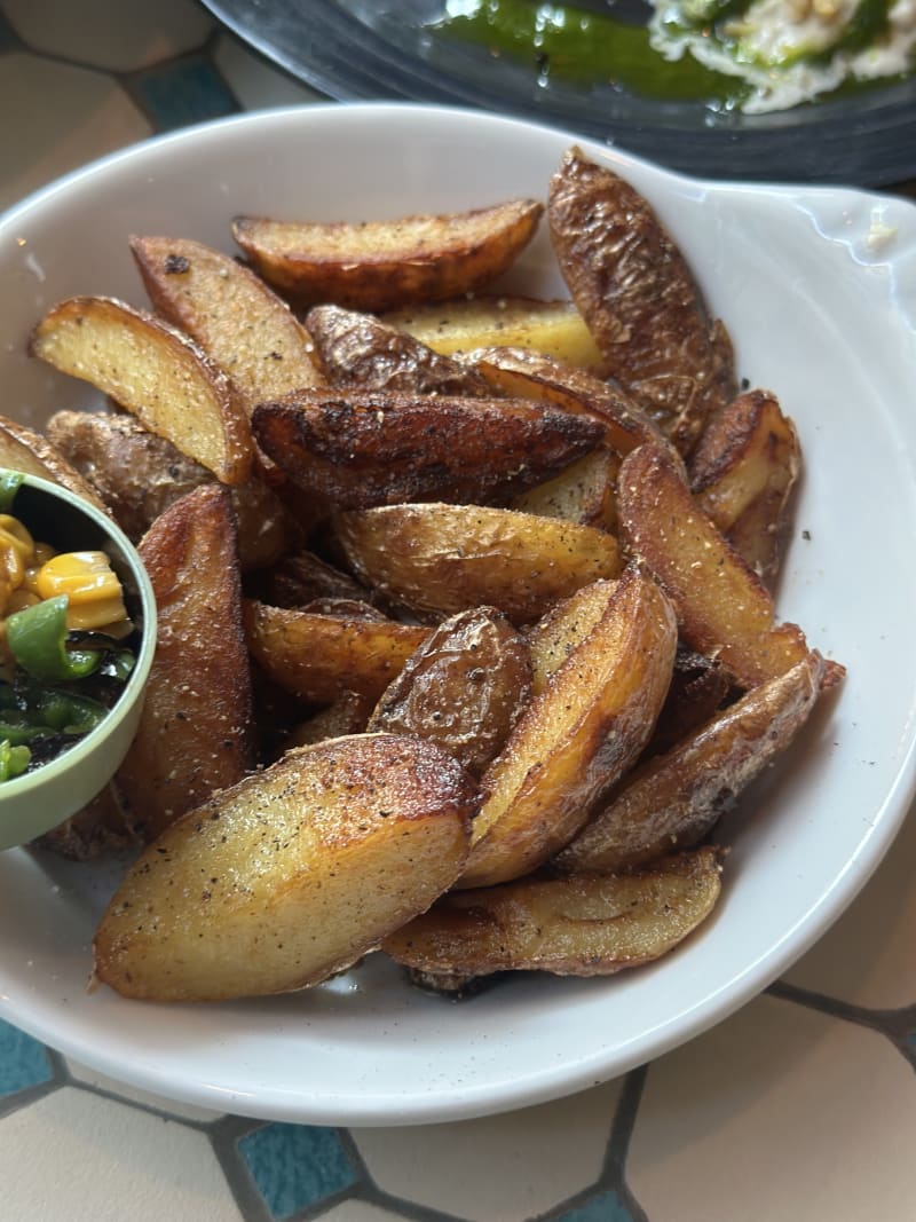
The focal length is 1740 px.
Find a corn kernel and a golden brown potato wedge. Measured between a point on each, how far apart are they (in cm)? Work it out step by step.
Corn kernel: pixel (78, 577), depth ≈ 31.3 cm
Golden brown potato wedge: pixel (289, 874), depth ≈ 31.4 cm
Difference in the image plane ≈ 6.6 cm
Depth difference = 31.4 − 31.3 = 0.1 cm
Distance = √(difference in the image plane² + depth difference²) = √(6.6² + 0.1²) = 6.6 cm
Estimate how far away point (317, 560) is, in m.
0.372
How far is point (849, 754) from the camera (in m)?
0.347
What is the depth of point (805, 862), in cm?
33.9
